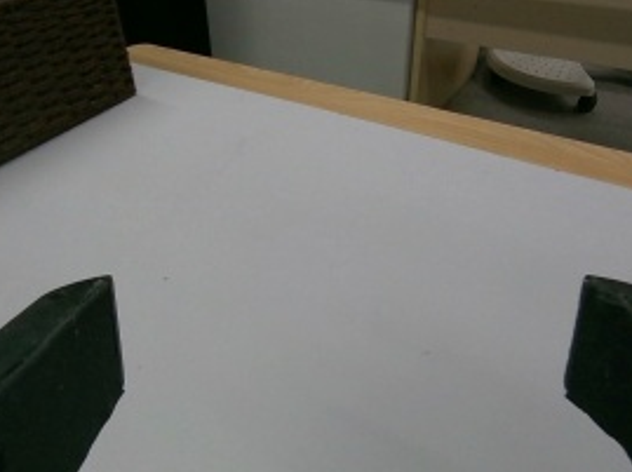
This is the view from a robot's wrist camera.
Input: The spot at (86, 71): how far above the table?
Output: 4.6 centimeters
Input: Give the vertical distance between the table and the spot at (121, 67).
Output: 3.5 centimeters
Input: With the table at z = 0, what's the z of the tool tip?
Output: 14.4 centimeters
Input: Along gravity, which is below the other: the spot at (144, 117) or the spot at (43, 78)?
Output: the spot at (144, 117)
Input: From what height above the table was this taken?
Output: 22.5 centimeters
